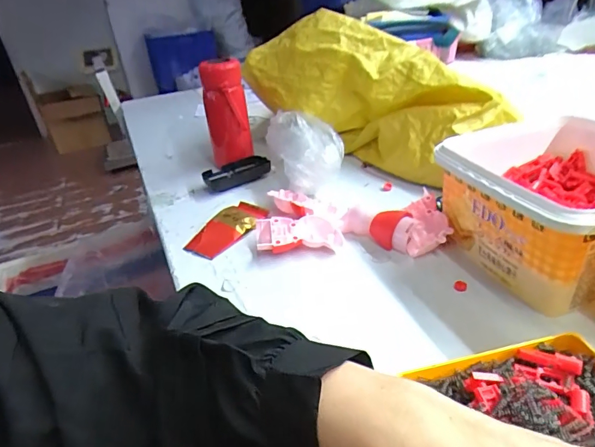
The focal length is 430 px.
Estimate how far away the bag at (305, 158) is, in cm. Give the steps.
Endpoints: (305, 113), (305, 194)
Physical size: about 12.7 cm
Size in the image = 194 - 113 = 81 px
Depth = focal length * physical size / size in the image = 430 * 12.7 / 81 = 67.4 cm
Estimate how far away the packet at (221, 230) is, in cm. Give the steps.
Endpoints: (194, 254), (256, 205)
Physical size: about 10.6 cm
Size in the image = sqrt((256 - 194)^2 + (254 - 205)^2) = 79 px
Depth = focal length * physical size / size in the image = 430 * 10.6 / 79 = 57.7 cm
